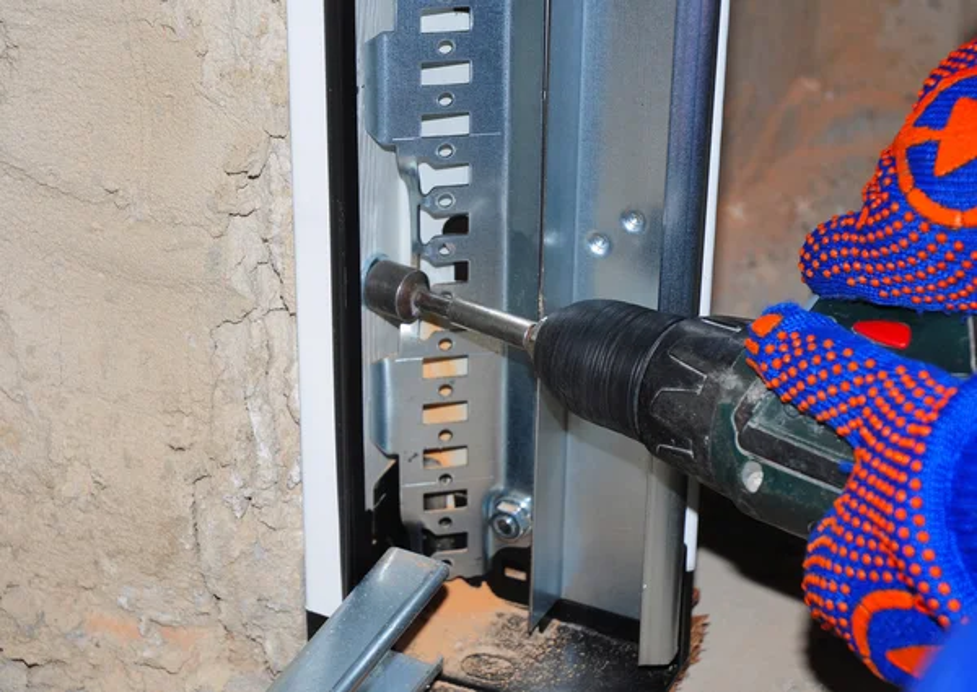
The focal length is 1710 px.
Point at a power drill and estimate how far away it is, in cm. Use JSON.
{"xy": [686, 386], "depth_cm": 57.0}
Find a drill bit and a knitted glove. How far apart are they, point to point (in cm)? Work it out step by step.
Drill bit: at (427, 303), depth ≈ 66.8 cm
Knitted glove: at (888, 487), depth ≈ 49.6 cm
Difference across the image ≈ 15.1 cm
Depth difference = 66.8 − 49.6 = 17.2 cm
Straight-line distance = √(difference across the image² + depth difference²) = √(15.1² + 17.2²) = 22.9 cm
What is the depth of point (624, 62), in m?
0.650
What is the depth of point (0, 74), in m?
0.695
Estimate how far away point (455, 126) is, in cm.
67.8
